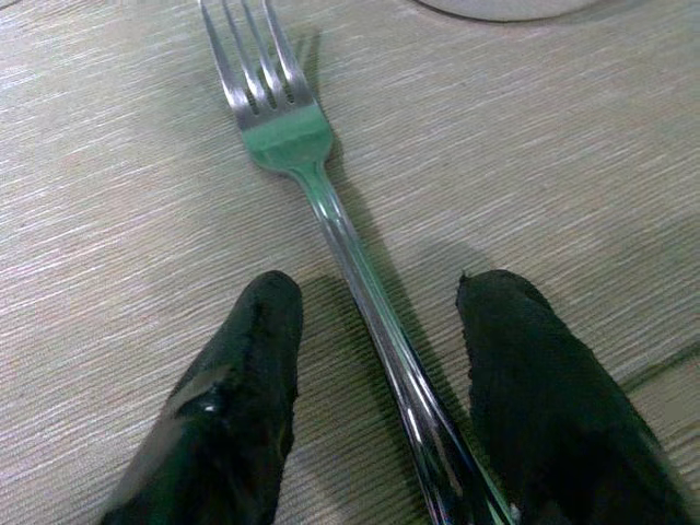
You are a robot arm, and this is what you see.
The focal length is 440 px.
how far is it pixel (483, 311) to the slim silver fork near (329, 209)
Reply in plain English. The estimated distance from the slim silver fork near (329, 209) to pixel (483, 311) is 46 mm.
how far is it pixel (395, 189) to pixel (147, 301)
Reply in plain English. The estimated distance from pixel (147, 301) to pixel (395, 189) is 71 mm.
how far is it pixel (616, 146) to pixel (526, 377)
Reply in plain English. The estimated distance from pixel (526, 377) to pixel (616, 146) is 86 mm.
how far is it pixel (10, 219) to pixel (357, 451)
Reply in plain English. The estimated distance from pixel (357, 451) to pixel (10, 219) is 114 mm.
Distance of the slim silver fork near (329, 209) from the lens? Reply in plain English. From the viewpoint of this photo, the slim silver fork near (329, 209) is 113 mm away.
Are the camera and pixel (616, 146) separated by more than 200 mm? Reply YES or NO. NO
